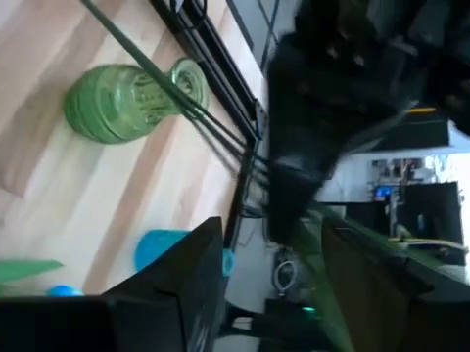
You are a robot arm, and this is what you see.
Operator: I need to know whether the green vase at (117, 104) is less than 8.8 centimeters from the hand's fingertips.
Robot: no
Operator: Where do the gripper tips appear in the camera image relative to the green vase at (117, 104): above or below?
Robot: below
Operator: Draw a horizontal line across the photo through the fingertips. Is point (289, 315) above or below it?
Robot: below
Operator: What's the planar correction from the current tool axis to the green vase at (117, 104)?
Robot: 11.7 centimeters left and 2.1 centimeters up
